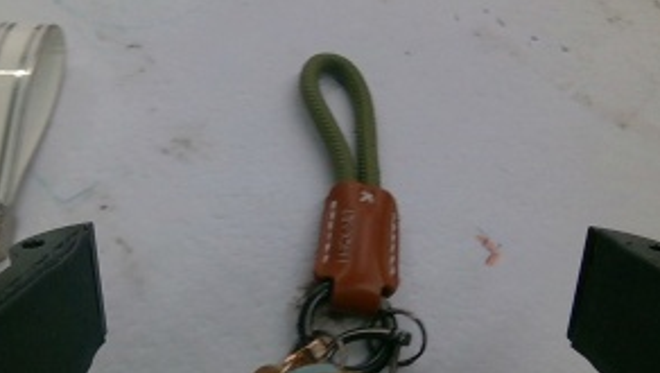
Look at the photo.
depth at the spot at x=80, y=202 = 5.8 inches
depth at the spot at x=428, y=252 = 6.2 inches
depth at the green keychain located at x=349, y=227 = 5.6 inches
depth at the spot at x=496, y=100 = 8.1 inches
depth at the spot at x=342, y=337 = 5.1 inches
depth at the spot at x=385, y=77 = 8.0 inches
